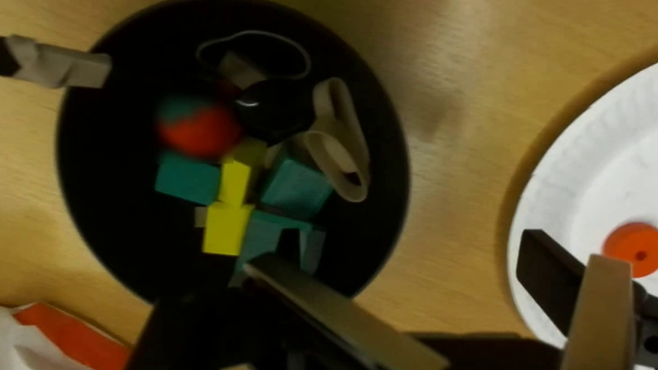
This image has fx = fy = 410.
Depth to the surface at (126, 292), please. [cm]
30.7
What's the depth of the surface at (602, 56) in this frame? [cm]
23.4
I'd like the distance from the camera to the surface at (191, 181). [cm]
23.0
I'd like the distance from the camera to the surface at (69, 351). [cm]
28.9
